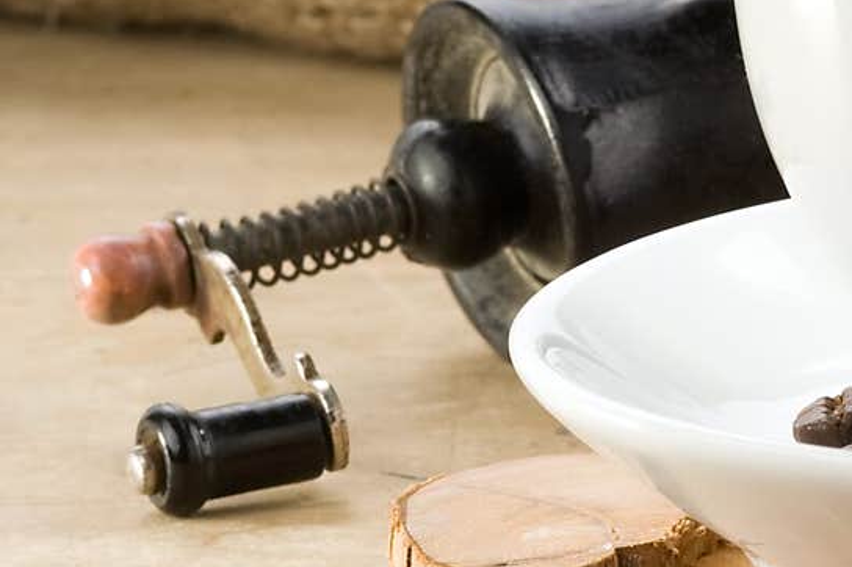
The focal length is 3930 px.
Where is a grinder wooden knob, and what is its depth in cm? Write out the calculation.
Pixel: (132, 274)
Edge pixels: (77, 288), (185, 260)
Size in the image = sqrt((185 - 77)^2 + (288 - 260)^2) = 112 px
True size ≈ 1.3 cm
Depth = focal length * true size / size in the image = 3930 * 1.3 / 112 = 45.6 cm
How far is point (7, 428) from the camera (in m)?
0.444
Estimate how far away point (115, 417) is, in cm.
45.0
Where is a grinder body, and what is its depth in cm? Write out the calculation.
Pixel: (594, 116)
Edge pixels: (420, 252), (736, 32)
Size in the image = sqrt((736 - 420)^2 + (252 - 32)^2) = 385 px
True size ≈ 4.5 cm
Depth = focal length * true size / size in the image = 3930 * 4.5 / 385 = 45.9 cm
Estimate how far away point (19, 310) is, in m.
0.493
